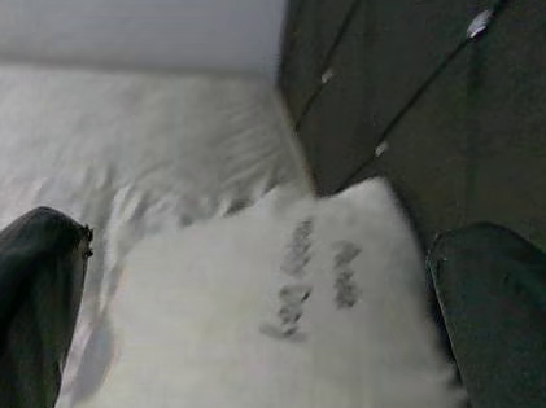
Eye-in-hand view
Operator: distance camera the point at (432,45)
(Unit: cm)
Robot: 50.3 cm
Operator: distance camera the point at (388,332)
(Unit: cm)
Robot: 38.7 cm
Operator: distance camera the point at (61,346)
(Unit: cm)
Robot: 8.7 cm
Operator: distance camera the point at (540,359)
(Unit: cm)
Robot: 7.5 cm
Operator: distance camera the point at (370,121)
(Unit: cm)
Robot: 64.6 cm
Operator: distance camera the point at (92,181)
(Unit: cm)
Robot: 81.3 cm
